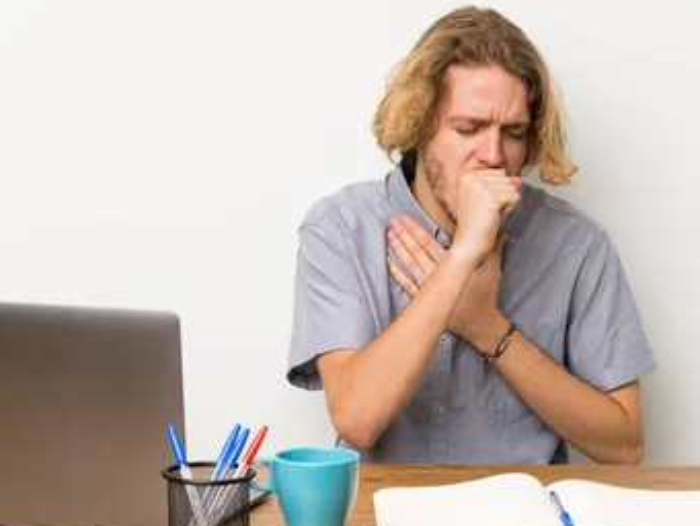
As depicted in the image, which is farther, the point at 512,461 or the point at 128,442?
the point at 512,461

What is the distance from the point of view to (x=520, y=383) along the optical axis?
215cm

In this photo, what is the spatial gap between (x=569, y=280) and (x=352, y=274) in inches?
14.9

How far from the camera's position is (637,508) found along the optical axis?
1.57 m

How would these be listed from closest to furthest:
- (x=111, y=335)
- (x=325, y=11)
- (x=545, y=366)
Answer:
(x=111, y=335), (x=545, y=366), (x=325, y=11)

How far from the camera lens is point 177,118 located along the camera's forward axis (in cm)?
261

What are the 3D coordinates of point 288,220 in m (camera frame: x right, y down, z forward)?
(-0.12, -0.08, 2.62)

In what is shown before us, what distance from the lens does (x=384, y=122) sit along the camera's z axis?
231cm

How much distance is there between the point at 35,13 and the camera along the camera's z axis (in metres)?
2.60

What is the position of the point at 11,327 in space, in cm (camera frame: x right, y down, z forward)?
(-36, 7, 146)

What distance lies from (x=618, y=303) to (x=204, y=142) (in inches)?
32.7

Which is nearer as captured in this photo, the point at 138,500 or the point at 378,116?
the point at 138,500

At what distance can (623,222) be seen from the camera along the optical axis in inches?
104

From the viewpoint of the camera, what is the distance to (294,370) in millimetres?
2212

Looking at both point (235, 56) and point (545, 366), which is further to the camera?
point (235, 56)

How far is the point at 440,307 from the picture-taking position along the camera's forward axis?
78.7 inches

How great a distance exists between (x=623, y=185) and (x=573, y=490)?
1145mm

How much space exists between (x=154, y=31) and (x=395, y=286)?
0.72 metres

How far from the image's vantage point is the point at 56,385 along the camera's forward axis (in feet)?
4.76

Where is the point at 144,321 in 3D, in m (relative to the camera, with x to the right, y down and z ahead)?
(-0.21, 0.06, 1.40)

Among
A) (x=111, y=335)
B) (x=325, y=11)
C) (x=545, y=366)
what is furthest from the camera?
(x=325, y=11)

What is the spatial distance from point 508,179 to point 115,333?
874 millimetres

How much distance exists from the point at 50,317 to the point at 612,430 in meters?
1.04
